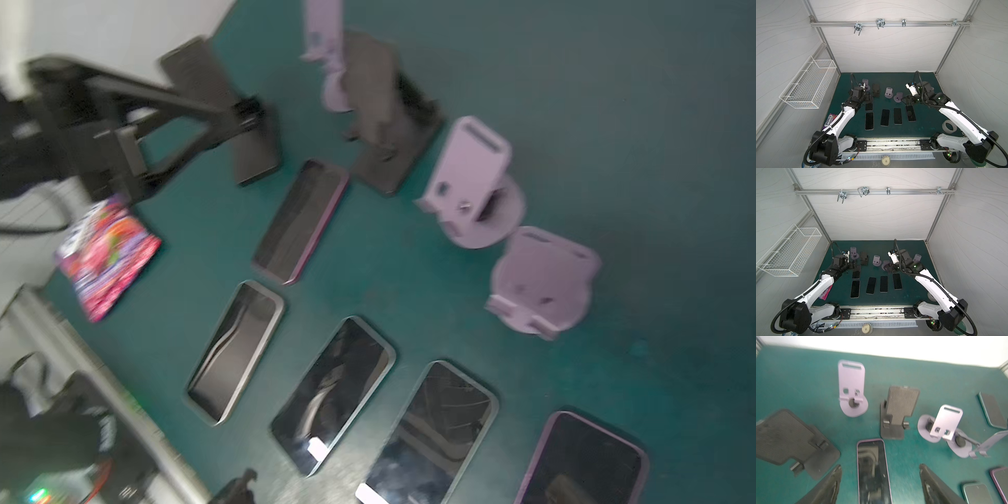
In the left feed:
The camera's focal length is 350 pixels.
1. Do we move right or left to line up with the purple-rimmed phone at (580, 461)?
Right.
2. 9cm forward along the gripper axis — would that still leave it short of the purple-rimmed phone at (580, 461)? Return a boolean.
True
